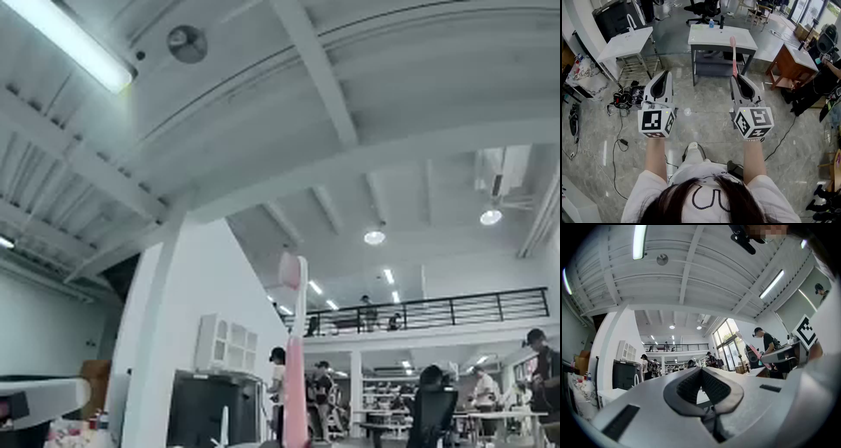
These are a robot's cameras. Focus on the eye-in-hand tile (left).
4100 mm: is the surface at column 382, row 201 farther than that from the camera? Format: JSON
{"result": true}

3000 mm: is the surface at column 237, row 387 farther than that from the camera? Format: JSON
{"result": false}

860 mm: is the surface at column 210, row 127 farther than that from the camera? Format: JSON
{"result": true}

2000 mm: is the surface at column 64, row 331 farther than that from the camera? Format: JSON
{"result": true}

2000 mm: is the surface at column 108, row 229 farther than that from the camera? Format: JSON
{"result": true}

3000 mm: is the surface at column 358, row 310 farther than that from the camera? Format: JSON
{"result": true}

